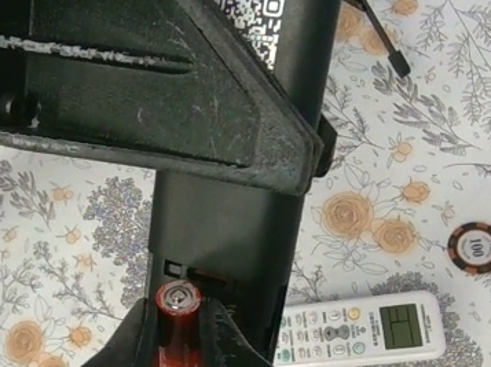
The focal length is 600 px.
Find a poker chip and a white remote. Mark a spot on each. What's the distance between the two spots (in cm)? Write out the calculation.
Poker chip: pixel (477, 248), depth ~ 44.0 cm
White remote: pixel (380, 327), depth ~ 42.8 cm
Gap in the image plane ~ 9.6 cm
Depth gap = 44.0 - 42.8 = 1.2 cm
Straight-line distance = sqrt(gap in the image plane**2 + depth gap**2) = sqrt(9.6**2 + 1.2**2) = 9.7 cm
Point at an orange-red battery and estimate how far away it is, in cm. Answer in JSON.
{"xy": [178, 296], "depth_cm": 13.6}
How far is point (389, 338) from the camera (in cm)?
42.4
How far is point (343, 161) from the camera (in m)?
0.493
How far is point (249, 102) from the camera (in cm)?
12.9
